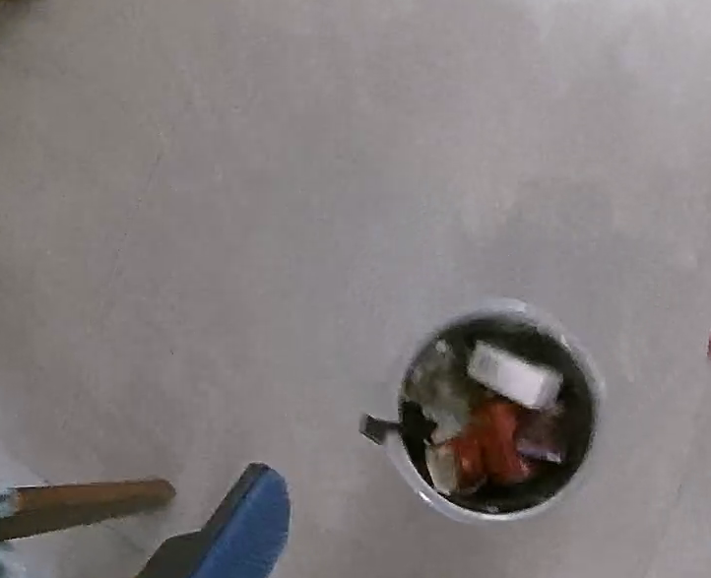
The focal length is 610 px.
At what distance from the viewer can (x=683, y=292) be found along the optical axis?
655 mm

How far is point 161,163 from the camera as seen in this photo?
648mm

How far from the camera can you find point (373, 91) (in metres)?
0.676

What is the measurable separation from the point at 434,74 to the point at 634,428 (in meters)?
0.475

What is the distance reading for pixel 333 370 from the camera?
2.007 feet

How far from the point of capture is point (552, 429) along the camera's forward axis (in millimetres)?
559

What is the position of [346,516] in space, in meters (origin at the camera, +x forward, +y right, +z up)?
(0.589, -0.017, -0.227)

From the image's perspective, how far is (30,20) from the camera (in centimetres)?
67.3

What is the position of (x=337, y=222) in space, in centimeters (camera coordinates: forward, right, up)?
(64.0, -2.0, 7.0)

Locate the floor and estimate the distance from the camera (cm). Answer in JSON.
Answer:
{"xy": [312, 149], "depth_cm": 65.7}

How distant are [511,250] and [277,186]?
0.263 meters

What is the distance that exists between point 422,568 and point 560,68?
2.014 ft

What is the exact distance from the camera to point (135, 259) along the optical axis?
0.623m

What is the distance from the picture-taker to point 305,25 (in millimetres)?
690

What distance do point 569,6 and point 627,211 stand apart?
305 millimetres
